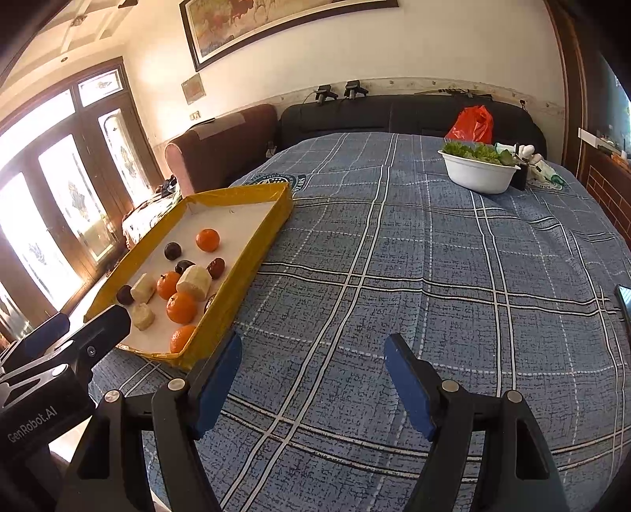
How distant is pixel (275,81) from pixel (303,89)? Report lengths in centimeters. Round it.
Just about 27 centimetres.
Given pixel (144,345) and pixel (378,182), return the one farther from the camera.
Pixel (378,182), by depth.
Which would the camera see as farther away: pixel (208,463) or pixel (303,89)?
Pixel (303,89) is deeper.
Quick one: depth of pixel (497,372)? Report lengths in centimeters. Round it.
It's 13 centimetres away.
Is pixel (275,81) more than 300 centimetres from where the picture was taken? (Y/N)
N
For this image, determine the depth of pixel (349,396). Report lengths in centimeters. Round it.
15 centimetres from the camera.
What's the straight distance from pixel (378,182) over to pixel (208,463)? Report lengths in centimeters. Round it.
I'd say 44 centimetres.
